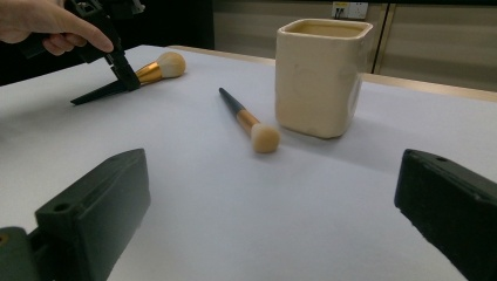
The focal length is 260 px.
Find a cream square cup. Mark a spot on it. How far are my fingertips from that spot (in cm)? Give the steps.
Where the fingertips would meet: at (268, 154), depth ≈ 11.2 cm
Cream square cup: at (320, 75), depth ≈ 24.0 cm
Ahead = object depth - fingertip depth = 24.0 - 11.2 = 12.8 cm
Right of the fingertips ≈ 6.0 cm
Down from the fingertips ≈ -6.7 cm
Straight-line distance = sqrt(ahead^2 + right^2 + down^2) = sqrt(12.8^2 + 6.0^2 + (-6.7)^2) = 15.6 cm
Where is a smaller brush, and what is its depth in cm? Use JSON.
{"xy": [243, 120], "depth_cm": 30.0}
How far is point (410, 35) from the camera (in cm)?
124.3
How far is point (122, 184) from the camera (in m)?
0.069
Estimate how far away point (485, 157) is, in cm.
24.5
